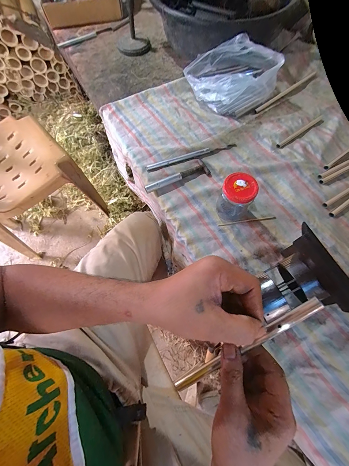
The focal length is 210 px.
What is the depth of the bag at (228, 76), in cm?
58.4
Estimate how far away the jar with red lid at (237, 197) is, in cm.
43.8
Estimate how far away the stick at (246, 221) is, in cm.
47.4
